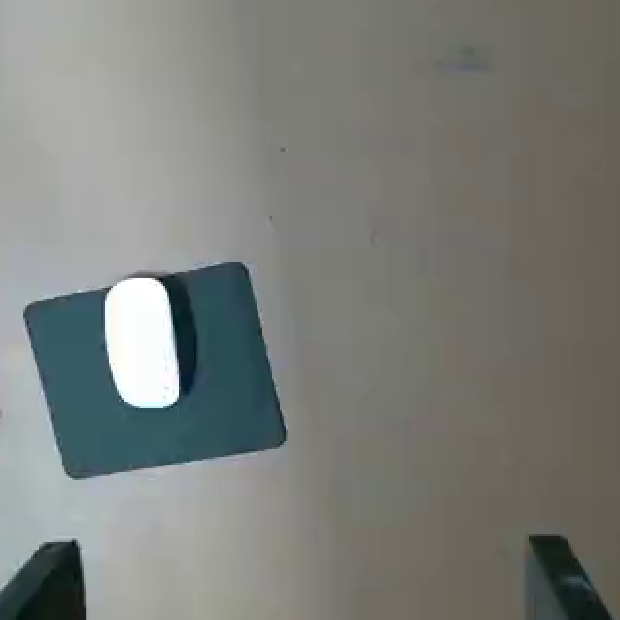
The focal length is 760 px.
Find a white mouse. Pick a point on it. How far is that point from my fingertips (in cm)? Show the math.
Where the fingertips would meet: at (311, 545), depth ≈ 15.6 cm
White mouse: at (140, 337), depth ≈ 62.8 cm
Ahead = object depth − fingertip depth = 62.8 − 15.6 = 47.2 cm
Right of the fingertips ≈ -16.8 cm
Down from the fingertips ≈ -0.8 cm
Distance = √(ahead² + right² + down²) = √(47.2² + (-16.8)² + (-0.8)²) = 50.1 cm
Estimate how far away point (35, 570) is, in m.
0.13
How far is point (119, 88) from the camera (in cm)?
61.7
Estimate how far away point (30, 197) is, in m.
0.64
